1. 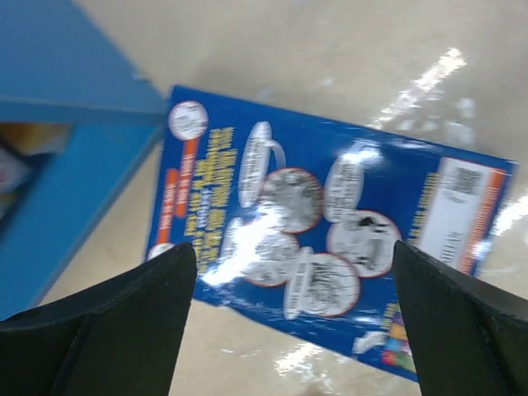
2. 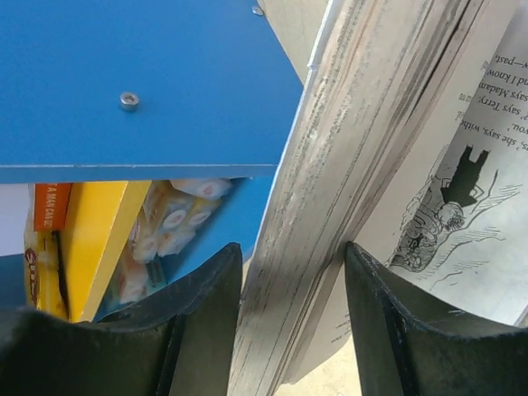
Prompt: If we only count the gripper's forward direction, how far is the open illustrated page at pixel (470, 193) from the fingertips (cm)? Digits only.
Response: 4.1

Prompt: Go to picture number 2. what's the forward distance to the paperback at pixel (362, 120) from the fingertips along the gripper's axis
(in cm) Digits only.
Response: 1.2

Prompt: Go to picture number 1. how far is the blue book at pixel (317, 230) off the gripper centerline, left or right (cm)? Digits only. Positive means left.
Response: -1.3

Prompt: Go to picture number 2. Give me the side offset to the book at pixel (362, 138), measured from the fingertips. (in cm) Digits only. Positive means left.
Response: -2.3

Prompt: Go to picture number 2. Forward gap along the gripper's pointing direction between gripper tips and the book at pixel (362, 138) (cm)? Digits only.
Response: 1.1

